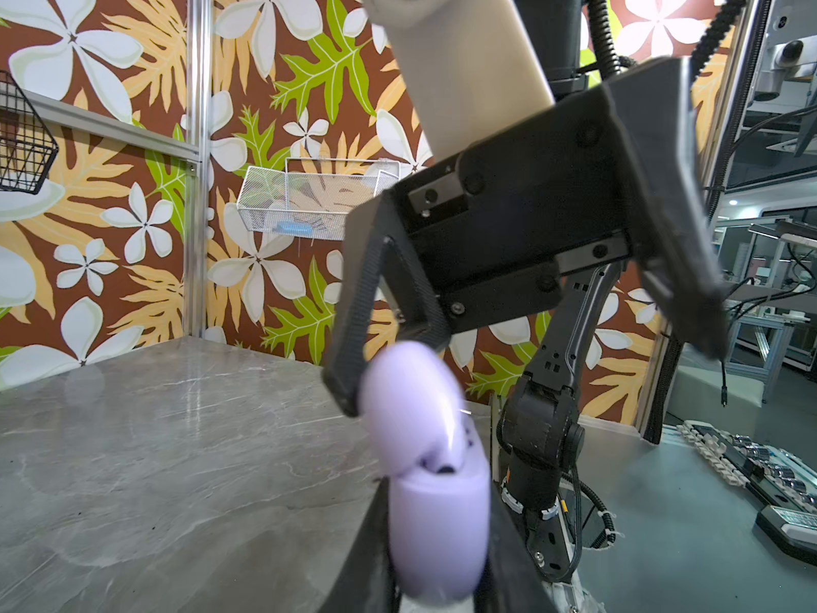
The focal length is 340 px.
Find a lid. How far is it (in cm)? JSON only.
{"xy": [406, 404], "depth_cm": 7.0}
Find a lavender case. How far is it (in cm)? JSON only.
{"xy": [439, 542], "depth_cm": 6.1}
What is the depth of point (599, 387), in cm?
69.2
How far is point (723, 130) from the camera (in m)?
0.56
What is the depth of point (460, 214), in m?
0.14
